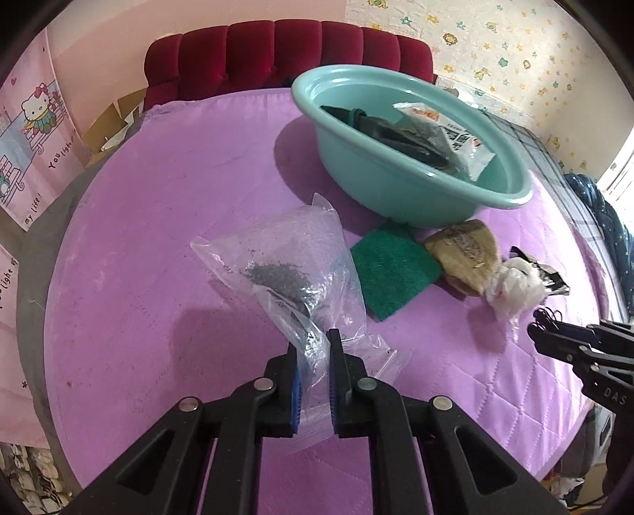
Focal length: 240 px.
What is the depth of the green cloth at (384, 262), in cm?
19.4
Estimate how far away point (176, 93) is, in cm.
63.5
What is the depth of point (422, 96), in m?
0.258
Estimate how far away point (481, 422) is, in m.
0.147
